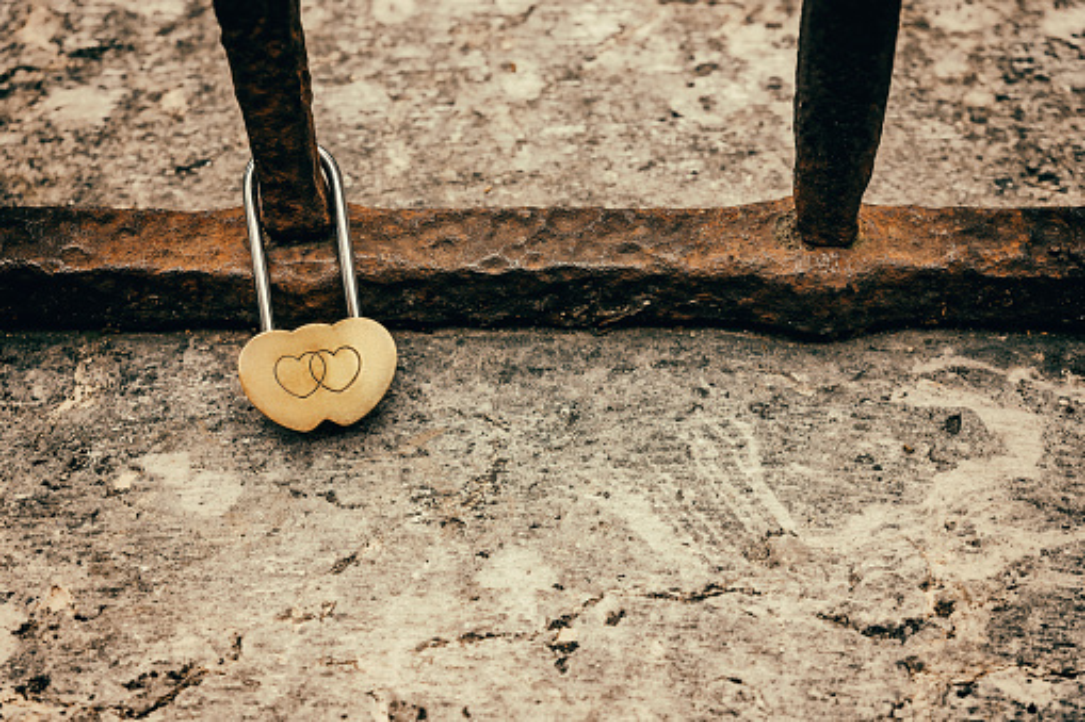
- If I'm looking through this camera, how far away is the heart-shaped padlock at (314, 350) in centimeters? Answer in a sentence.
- I'd say 36.9 cm.
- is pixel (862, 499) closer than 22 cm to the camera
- No.
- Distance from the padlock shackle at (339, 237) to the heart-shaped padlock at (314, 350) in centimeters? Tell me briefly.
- Around 4.1 cm.
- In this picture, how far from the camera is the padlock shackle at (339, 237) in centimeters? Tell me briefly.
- Depth: 38.4 cm.
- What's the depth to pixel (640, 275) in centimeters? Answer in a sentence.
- It's roughly 39.4 cm from the lens.
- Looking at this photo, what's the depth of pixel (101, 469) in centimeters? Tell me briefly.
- About 38.1 cm.
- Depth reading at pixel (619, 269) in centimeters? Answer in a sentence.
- It's about 39.3 cm away.
